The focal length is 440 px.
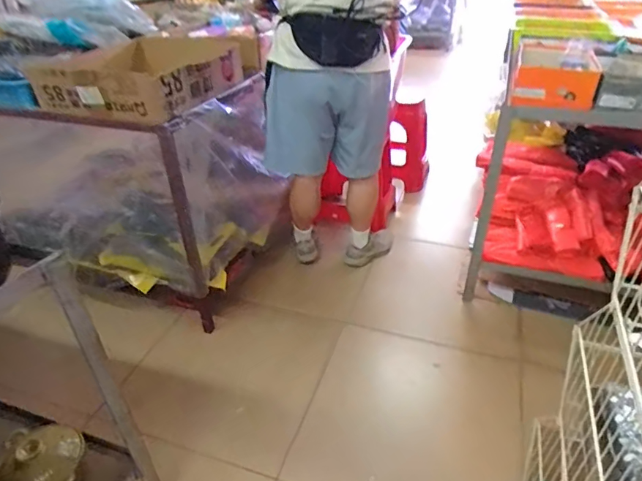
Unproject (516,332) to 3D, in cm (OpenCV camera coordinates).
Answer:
(72.7, 34.4, 161.8)

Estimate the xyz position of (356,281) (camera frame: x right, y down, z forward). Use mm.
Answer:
(150, 174, 1877)

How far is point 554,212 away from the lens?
5.548ft

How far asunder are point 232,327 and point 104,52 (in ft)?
3.514

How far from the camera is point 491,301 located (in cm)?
169.2

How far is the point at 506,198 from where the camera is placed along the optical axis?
1784mm

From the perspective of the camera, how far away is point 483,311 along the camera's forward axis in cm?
168.0

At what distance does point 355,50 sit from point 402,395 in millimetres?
1081

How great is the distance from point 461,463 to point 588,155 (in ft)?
4.973

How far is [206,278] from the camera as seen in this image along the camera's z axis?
5.083 ft

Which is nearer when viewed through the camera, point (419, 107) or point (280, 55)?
point (280, 55)

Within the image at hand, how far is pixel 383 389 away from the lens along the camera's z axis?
141.2cm

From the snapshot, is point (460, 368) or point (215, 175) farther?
point (215, 175)

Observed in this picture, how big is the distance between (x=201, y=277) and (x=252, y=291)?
1.228 feet

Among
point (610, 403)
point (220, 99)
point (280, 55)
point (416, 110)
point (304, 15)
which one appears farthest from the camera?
point (416, 110)

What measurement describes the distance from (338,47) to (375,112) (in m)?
0.273

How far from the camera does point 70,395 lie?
1.364 meters

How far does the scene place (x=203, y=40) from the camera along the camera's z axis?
1744 millimetres

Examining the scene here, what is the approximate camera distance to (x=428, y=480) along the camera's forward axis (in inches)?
47.32

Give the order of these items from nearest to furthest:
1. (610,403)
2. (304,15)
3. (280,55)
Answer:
(610,403) < (304,15) < (280,55)

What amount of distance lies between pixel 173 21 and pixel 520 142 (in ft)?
6.096

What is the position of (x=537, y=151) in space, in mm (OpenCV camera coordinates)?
(997, -409, 2020)

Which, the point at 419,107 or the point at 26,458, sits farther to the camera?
the point at 419,107
